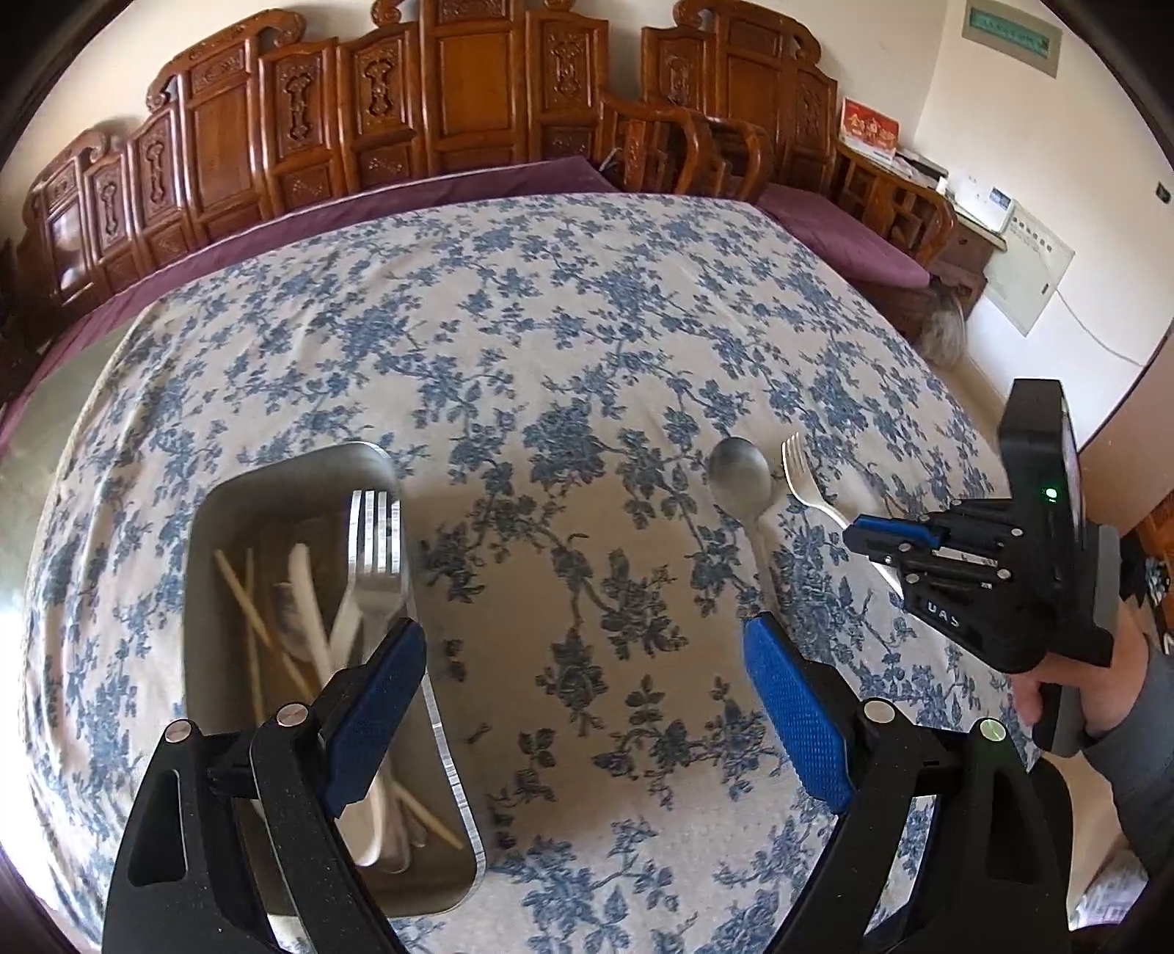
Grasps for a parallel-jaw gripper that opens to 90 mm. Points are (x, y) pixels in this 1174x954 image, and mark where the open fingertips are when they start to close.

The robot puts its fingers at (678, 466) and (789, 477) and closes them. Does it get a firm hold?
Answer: Yes

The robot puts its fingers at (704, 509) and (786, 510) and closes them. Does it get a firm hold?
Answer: No

